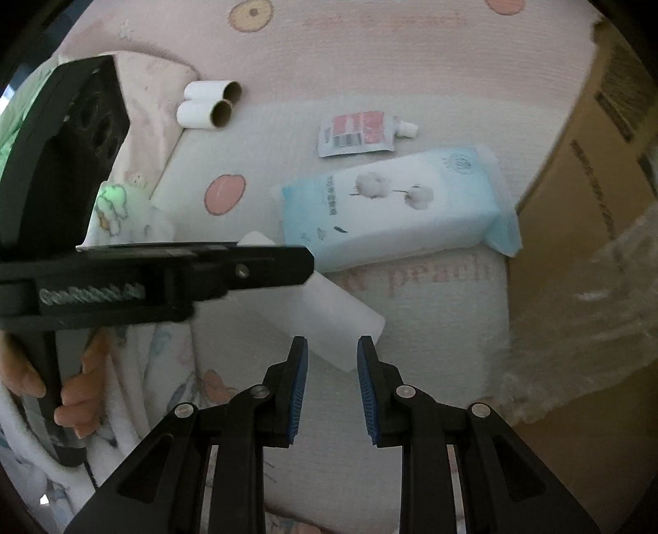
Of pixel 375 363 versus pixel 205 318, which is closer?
pixel 375 363

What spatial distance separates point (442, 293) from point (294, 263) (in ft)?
0.40

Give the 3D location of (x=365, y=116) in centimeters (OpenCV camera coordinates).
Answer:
(4.0, -17.1, 23.8)

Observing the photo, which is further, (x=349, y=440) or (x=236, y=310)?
(x=236, y=310)

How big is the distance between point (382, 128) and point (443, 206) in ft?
0.42

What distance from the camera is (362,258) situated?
0.617 feet

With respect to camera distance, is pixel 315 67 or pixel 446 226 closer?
pixel 446 226

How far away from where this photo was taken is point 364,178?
0.18m

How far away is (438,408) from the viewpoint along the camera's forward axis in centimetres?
6.4

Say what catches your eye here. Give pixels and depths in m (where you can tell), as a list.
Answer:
- brown cardboard box (584,185)
- light blue tissue pack (395,206): 0.170 m

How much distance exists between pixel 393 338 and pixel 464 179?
5.17 inches

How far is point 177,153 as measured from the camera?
0.951ft

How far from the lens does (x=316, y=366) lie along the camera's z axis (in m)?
0.19

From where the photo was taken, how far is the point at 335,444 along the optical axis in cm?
16.5

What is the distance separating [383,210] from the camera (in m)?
0.17

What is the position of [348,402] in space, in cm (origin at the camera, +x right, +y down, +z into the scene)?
(1.4, 10.0, 17.3)

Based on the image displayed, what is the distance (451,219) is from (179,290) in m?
0.17

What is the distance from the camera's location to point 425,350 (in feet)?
0.56
